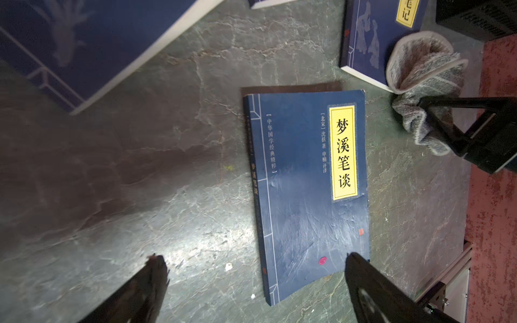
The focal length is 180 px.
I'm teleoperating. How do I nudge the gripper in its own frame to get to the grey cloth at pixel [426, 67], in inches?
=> Roughly 8 inches to the right, 3 inches up and 7 inches forward.
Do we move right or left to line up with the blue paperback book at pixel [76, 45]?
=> Left.
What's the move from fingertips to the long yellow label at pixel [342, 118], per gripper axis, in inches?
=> Move the gripper 4 inches to the right, 2 inches up and 5 inches forward.
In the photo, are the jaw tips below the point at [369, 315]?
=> No.
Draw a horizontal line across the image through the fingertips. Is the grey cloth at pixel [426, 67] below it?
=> No.
